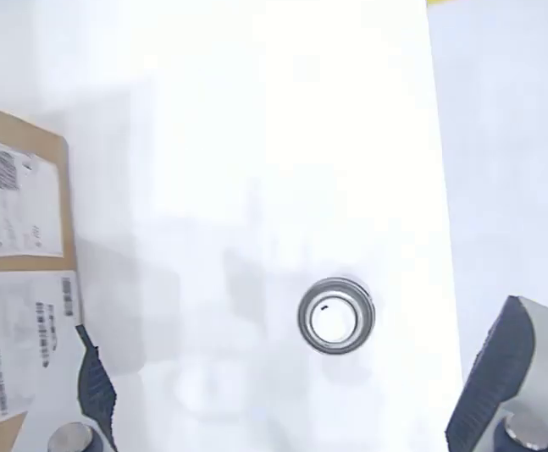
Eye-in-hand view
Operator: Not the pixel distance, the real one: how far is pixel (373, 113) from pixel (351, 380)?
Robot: 20.9 centimetres.
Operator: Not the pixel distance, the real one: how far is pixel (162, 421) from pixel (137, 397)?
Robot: 3.0 centimetres.
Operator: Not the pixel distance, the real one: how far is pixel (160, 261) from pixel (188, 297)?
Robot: 3.9 centimetres.
